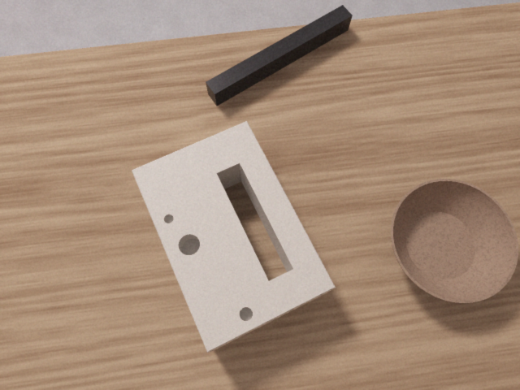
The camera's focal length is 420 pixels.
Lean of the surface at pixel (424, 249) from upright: 90 deg
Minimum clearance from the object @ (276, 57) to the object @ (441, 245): 14 centimeters
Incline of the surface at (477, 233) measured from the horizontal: 45 deg
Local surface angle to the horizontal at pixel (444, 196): 51 deg
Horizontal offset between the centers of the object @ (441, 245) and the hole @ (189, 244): 17 centimeters
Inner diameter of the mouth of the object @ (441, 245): 8 centimeters
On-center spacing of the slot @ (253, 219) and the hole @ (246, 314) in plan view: 6 centimeters
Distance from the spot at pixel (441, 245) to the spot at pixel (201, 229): 16 centimeters
